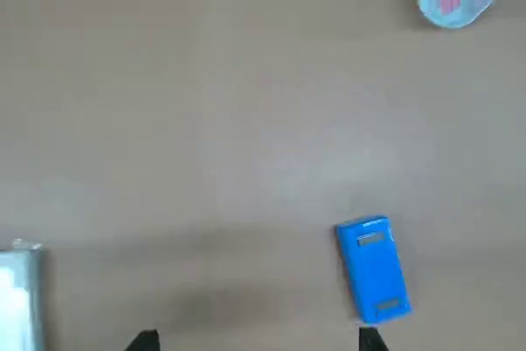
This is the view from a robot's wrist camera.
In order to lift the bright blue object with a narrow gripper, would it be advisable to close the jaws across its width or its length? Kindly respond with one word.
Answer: Width
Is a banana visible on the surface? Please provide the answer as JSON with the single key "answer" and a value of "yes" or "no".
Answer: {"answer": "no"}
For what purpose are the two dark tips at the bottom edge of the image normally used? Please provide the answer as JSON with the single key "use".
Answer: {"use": "gripping objects"}
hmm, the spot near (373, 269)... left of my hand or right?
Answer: right
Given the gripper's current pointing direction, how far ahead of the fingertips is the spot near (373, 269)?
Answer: 205 mm
